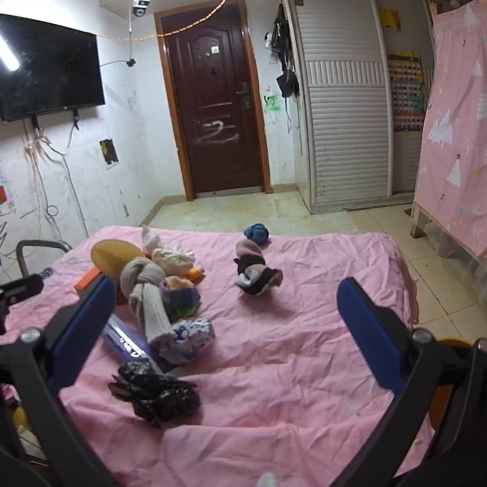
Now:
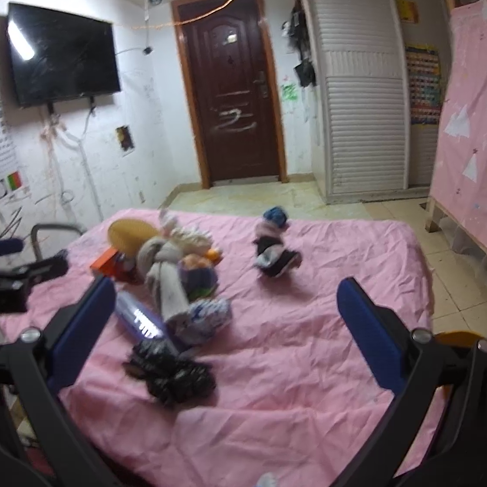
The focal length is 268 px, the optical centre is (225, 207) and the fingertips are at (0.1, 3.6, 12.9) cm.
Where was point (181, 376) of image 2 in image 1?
[165, 396]
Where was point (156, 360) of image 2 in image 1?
[141, 380]
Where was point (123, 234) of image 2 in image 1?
[105, 255]
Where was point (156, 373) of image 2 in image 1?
[142, 394]
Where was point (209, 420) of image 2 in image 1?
[194, 437]
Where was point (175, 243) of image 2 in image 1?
[157, 263]
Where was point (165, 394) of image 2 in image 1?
[151, 414]
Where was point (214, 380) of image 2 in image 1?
[198, 398]
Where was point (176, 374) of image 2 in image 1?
[161, 394]
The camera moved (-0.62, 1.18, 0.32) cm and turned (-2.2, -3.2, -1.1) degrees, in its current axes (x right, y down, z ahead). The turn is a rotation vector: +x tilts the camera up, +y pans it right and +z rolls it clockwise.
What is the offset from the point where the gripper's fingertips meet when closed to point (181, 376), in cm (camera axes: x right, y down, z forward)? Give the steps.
In image 1: (165, 396)
Lens distortion: too large to triangulate
Depth ≈ 16.9 cm
Right of the camera ≈ -3.3 cm
Down from the camera ≈ 12.7 cm
From the fingertips = (right, down, depth) - fingertips = (-3.3, 12.7, 16.9) - (0.1, 3.6, 12.9) = (-3.4, 9.1, 4.0) cm
Between the fingers? no
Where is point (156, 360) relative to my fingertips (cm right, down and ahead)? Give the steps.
In image 1: (141, 380)
Lens distortion: too large to triangulate
Depth ≈ 17.3 cm
Right of the camera ≈ -5.2 cm
Down from the camera ≈ 11.5 cm
From the fingertips = (right, down, depth) - fingertips = (-5.2, 11.5, 17.3) - (0.1, 3.6, 12.9) = (-5.3, 7.9, 4.4) cm
Between the fingers? no
